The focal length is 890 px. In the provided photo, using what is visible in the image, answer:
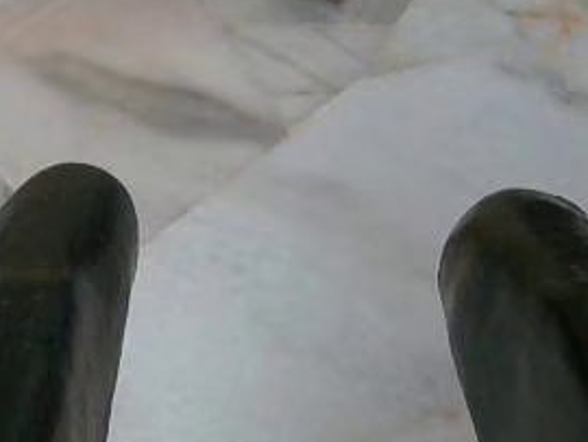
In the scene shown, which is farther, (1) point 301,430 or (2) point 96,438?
(1) point 301,430

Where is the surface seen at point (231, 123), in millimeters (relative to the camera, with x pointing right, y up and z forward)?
(-58, 89, 806)

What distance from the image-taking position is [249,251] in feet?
2.402

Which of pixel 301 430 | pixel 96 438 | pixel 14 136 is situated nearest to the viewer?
pixel 96 438

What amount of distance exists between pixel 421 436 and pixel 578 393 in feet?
1.978

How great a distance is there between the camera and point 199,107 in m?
0.812

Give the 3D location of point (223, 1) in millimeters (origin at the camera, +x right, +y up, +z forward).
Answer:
(-73, 222, 888)

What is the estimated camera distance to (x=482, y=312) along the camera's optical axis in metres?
0.094

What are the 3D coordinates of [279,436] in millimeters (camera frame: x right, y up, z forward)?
(-11, -156, 645)

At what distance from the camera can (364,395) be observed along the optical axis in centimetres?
66.9

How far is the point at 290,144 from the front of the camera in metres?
0.796

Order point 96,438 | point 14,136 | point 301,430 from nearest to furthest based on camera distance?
point 96,438
point 301,430
point 14,136

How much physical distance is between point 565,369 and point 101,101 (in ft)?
2.529

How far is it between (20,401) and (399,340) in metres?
0.647

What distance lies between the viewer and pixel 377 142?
31.68 inches

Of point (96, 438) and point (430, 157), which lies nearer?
point (96, 438)

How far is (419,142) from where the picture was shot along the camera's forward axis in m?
0.808

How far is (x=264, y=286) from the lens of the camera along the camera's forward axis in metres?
0.714

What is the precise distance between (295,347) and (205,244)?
11.7 cm

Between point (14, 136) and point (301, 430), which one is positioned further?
point (14, 136)

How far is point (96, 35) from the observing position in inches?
33.52

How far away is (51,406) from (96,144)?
0.741 meters
